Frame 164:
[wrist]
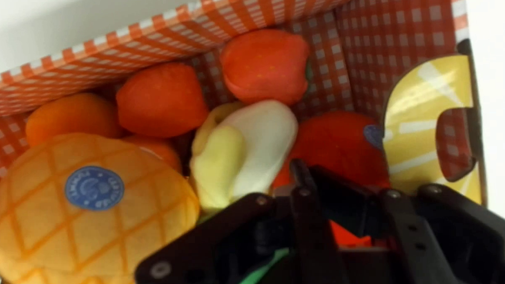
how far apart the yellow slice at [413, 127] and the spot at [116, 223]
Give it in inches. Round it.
5 in
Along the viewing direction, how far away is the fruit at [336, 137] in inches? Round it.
7 in
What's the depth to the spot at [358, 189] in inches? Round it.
5 in
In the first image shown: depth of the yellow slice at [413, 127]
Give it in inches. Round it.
5 in
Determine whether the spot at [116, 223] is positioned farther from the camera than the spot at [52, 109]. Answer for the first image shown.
nope
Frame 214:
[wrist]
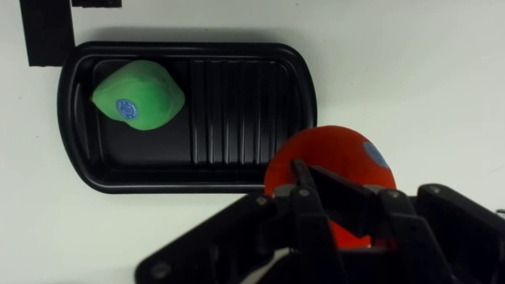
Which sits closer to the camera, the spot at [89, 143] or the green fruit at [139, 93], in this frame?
the green fruit at [139, 93]
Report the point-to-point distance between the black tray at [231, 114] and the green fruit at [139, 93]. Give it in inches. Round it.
4 in
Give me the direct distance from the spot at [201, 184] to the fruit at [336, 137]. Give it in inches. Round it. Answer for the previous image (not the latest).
3 in
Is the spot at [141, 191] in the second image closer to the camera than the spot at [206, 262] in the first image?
nope
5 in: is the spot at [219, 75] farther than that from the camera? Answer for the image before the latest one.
yep
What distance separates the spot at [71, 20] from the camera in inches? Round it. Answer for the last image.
12 in
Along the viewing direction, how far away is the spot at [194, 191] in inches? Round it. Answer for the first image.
7 in
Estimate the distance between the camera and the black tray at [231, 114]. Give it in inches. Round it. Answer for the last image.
13 in
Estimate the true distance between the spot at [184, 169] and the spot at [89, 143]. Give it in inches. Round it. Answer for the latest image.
4 in
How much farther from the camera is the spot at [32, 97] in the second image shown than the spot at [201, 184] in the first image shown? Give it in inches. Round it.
6 in
